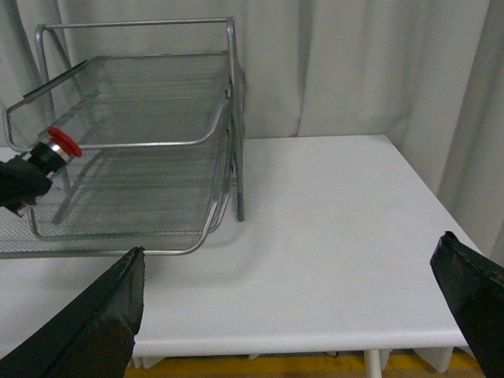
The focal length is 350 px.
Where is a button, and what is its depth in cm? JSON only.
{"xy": [64, 142], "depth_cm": 30.6}
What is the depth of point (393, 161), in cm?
68.1
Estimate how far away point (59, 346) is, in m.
0.065
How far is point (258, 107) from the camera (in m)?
0.732
